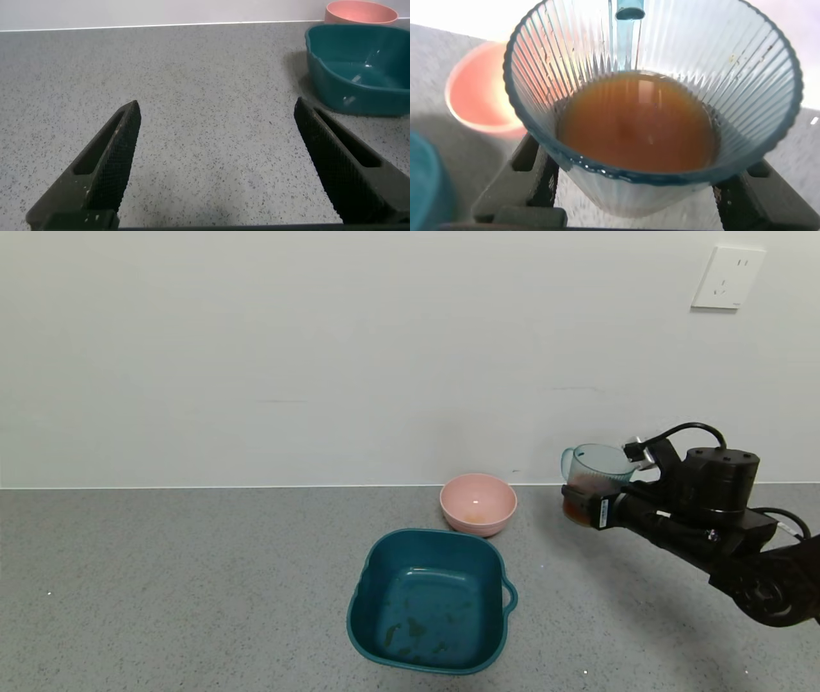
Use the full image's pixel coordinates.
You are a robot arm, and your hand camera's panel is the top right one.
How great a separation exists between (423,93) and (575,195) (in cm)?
30.0

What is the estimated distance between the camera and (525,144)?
0.089 m

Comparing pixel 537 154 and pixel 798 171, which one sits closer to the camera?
pixel 537 154

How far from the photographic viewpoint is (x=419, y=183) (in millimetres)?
247

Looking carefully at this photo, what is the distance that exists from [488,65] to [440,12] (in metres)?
0.216

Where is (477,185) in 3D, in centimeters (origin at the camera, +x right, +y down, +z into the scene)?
(-16.8, 8.6, 25.3)

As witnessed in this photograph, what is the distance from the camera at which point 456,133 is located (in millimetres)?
291

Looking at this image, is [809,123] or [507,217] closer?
[507,217]

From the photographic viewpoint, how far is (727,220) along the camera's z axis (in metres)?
0.086

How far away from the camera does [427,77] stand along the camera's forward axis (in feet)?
1.134

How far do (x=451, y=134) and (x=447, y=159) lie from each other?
0.038 m

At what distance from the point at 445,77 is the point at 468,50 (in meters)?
0.068

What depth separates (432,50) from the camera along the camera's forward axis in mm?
383

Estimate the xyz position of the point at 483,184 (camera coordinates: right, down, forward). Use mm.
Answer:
(-162, 85, 253)

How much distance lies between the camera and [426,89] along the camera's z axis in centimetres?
33.2

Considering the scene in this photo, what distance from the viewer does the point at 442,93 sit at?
12.92 inches

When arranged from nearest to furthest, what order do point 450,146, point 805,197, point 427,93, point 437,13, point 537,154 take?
point 537,154 < point 805,197 < point 450,146 < point 427,93 < point 437,13
